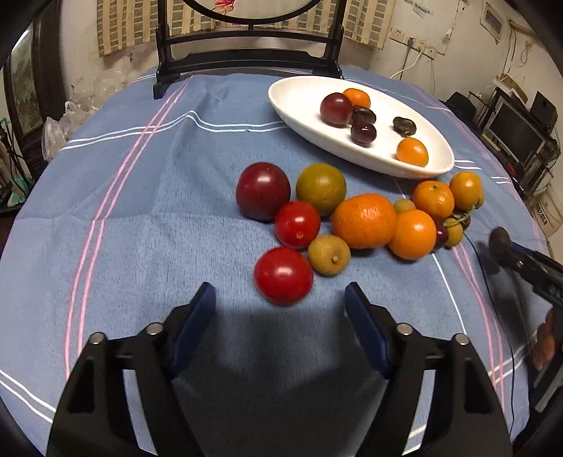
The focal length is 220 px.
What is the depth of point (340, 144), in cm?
16.0
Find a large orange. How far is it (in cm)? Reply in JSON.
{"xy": [364, 221], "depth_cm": 11.8}
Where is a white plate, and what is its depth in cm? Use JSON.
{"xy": [296, 97], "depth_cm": 26.0}
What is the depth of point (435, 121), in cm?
35.9
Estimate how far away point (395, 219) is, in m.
0.125
